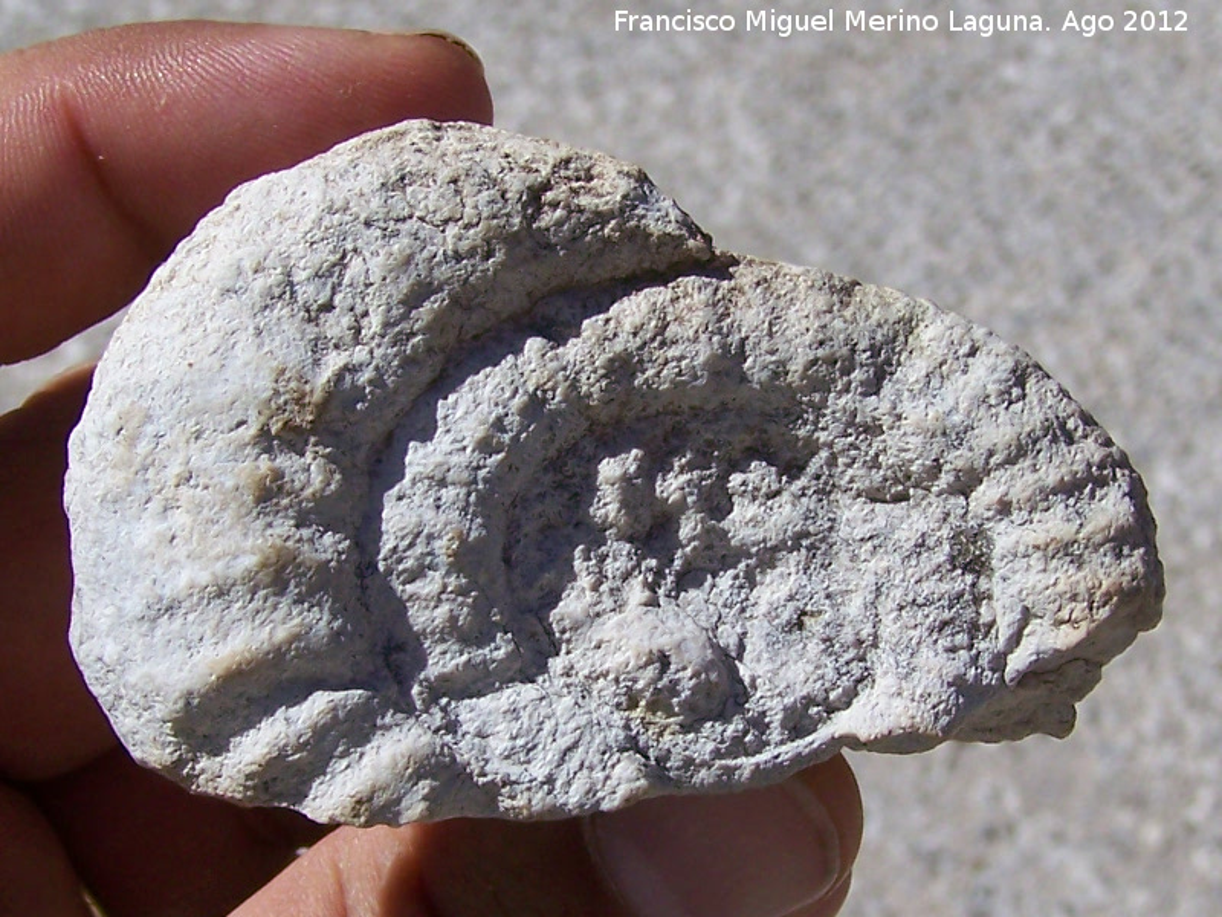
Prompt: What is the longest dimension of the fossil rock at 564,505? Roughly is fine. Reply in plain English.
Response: The overall length of the fossil rock at 564,505 works out to 7 cm.

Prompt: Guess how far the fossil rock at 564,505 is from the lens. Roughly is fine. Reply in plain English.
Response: Judging by eye, the fossil rock at 564,505 is 12 cm from the camera.

